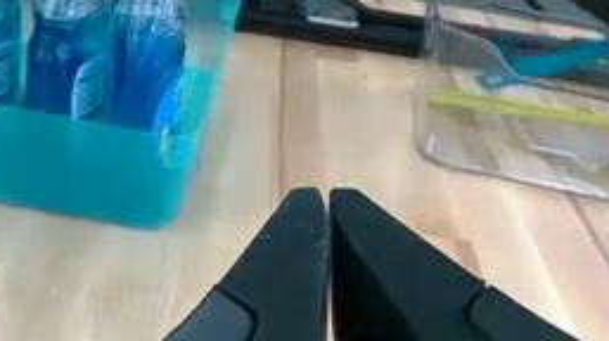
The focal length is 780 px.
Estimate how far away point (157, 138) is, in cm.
41.7
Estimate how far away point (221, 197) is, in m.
0.491
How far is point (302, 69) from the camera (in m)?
0.688
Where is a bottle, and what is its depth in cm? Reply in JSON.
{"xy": [69, 76], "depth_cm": 41.4}
